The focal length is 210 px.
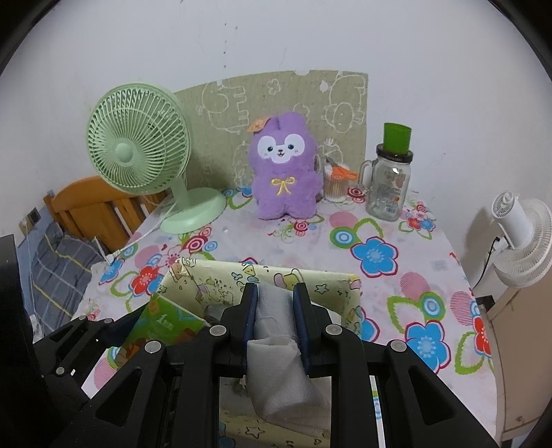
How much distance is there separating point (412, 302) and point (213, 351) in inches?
11.43

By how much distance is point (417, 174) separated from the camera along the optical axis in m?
0.443

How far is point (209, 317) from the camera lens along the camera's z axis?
26.4cm

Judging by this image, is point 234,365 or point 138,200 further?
point 138,200

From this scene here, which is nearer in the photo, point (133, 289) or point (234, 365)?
point (234, 365)

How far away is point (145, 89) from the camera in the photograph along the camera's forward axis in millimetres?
216

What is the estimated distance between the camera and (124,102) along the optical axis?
8.61 inches

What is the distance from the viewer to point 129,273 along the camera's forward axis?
1.155ft

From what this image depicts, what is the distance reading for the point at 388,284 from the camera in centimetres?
27.9

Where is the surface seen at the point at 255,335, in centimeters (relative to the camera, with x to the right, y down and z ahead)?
(-0.9, 4.7, 9.2)

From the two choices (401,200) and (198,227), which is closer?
(401,200)

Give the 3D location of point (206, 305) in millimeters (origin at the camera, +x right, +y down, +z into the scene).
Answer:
(-92, 95, 269)

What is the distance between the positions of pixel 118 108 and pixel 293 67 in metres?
0.342

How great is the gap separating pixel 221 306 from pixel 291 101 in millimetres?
418

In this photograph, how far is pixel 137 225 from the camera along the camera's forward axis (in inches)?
25.93

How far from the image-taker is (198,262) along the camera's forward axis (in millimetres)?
219

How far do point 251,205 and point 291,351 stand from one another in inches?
16.69

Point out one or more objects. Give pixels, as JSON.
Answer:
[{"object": "white paper towel", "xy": [276, 344]}]
